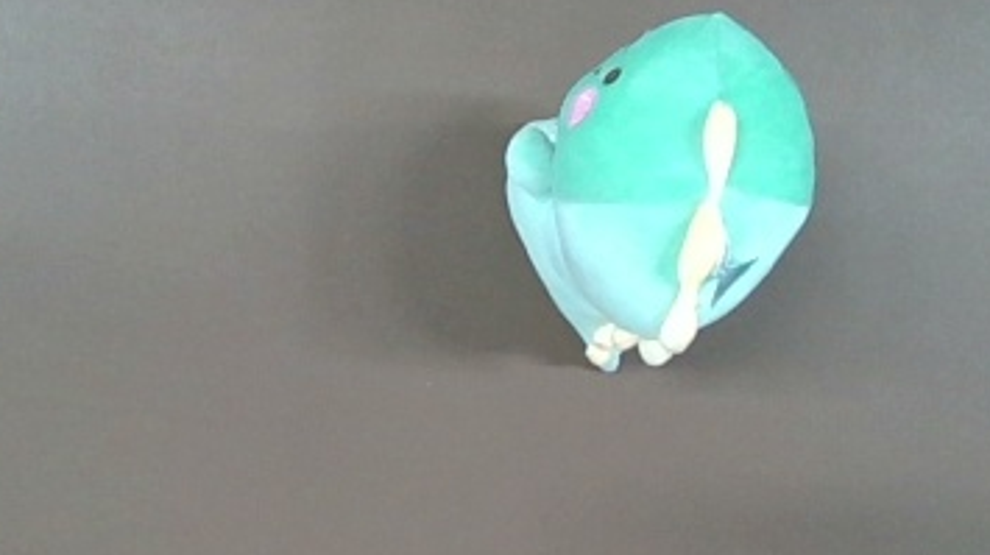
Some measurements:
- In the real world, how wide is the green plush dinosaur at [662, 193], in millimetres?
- Best guess: 107 millimetres.
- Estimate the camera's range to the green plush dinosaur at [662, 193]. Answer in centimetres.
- Maybe 40.6 centimetres.
